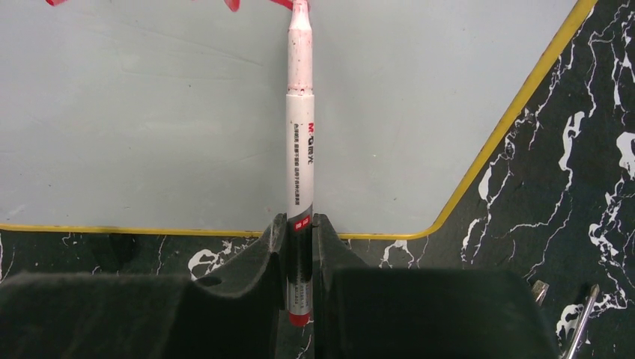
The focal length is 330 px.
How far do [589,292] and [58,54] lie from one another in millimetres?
366

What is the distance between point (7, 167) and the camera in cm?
16.8

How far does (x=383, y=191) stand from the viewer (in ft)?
0.58

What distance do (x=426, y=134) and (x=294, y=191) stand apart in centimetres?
6.6

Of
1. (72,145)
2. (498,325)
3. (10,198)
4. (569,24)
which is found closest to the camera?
(498,325)

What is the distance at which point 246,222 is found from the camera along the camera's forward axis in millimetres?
207

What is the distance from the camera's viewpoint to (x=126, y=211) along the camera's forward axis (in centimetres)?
19.8

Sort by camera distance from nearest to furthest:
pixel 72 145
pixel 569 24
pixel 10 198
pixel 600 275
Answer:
1. pixel 569 24
2. pixel 72 145
3. pixel 10 198
4. pixel 600 275

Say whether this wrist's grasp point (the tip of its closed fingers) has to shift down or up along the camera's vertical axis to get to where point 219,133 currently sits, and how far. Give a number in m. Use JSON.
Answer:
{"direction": "up", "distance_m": 0.040}

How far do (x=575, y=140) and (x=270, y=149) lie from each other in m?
0.26

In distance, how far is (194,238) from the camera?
0.24 meters

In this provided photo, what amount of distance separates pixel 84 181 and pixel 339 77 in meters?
0.15

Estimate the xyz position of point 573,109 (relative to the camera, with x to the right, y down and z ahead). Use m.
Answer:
(0.212, -0.061, 0.267)

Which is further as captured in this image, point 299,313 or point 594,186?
point 594,186

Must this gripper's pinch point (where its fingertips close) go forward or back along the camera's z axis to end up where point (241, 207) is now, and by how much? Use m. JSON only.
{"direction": "forward", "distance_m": 0.044}

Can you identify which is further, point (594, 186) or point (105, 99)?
point (594, 186)

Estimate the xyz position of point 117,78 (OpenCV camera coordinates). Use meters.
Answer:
(-0.078, -0.041, 0.125)

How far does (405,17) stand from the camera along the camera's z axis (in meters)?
0.10

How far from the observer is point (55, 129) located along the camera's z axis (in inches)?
5.76

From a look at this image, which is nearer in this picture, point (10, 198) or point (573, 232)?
point (10, 198)

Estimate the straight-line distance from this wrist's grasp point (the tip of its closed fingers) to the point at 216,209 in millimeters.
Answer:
70

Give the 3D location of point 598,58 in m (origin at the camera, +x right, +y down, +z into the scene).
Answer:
(0.237, -0.105, 0.272)

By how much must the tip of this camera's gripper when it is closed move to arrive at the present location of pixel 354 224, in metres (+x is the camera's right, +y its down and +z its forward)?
(0.031, 0.009, 0.055)

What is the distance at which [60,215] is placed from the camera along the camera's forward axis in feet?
0.67

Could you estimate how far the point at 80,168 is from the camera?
16.7cm

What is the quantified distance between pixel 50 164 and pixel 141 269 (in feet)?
0.33

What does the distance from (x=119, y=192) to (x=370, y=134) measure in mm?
144
